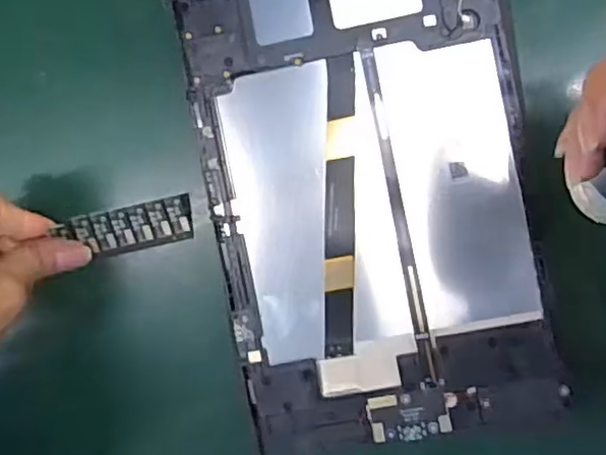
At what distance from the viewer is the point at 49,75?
1.196ft

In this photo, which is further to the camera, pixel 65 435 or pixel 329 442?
pixel 65 435

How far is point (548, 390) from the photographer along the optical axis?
0.289m

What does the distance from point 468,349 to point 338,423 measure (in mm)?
72

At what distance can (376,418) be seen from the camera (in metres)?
0.306

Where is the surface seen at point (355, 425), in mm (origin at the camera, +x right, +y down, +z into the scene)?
(26, 94, 309)

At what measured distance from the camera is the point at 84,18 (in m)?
0.355

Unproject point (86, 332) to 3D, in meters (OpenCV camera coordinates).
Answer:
(-0.120, 0.058, 0.379)

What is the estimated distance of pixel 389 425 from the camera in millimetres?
304

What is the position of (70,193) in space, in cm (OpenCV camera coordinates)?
(-12.8, -2.0, 37.3)

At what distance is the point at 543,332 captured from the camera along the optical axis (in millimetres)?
289

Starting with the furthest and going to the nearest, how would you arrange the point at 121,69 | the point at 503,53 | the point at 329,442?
the point at 121,69 > the point at 329,442 > the point at 503,53

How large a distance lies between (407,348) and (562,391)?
75 mm

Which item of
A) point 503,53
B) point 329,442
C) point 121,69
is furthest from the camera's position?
point 121,69

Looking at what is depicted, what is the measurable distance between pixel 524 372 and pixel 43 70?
29.9 centimetres

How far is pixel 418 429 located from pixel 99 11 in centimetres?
27.3

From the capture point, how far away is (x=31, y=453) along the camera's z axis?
14.76 inches

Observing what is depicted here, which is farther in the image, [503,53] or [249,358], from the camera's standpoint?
[249,358]

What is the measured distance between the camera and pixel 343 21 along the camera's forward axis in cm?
29.5

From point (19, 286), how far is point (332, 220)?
14.7 centimetres

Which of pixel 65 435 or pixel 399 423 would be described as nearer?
pixel 399 423

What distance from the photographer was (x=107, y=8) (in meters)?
0.351
